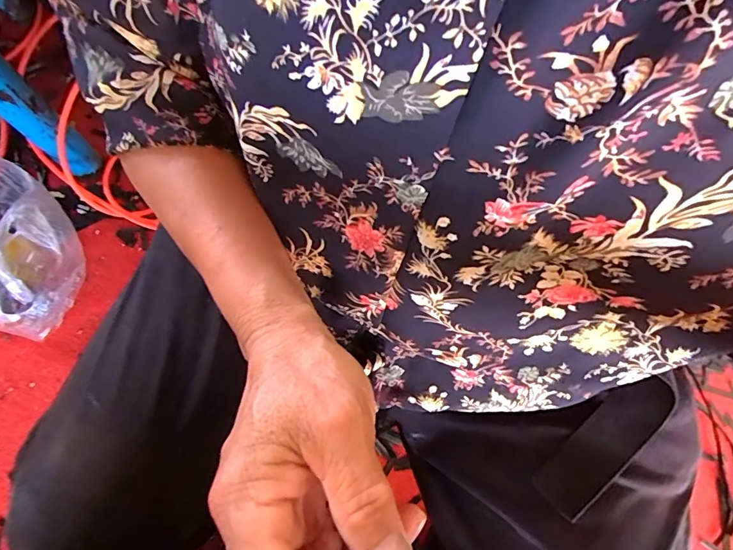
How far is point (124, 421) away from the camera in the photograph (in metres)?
0.27

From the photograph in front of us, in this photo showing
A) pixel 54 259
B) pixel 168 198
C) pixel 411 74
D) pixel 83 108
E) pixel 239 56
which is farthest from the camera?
pixel 83 108

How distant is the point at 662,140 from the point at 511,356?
127 mm

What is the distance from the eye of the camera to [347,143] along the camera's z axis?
16.9cm

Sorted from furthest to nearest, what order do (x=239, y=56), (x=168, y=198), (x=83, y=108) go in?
(x=83, y=108)
(x=168, y=198)
(x=239, y=56)

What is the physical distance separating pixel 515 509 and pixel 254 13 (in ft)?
0.99

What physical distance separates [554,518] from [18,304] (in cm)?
76.7

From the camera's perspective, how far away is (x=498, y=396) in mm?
269

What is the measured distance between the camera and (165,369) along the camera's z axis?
280 millimetres

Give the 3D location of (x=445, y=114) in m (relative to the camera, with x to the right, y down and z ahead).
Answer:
(0.026, -0.052, 0.143)

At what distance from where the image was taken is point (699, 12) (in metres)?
0.10

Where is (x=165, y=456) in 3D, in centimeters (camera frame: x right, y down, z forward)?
(-12.9, 11.7, 27.4)

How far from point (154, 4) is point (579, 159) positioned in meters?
0.18

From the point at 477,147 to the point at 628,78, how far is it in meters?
0.04

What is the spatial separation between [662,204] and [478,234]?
0.06m

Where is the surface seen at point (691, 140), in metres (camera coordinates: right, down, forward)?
(0.089, -0.037, 0.122)

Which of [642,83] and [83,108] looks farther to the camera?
[83,108]

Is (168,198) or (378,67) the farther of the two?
(168,198)

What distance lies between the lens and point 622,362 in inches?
8.30

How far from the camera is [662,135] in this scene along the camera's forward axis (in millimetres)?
124

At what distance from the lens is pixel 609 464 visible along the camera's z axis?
27.1cm

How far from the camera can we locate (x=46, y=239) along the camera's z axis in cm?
64.7

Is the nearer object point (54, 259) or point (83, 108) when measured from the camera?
point (54, 259)
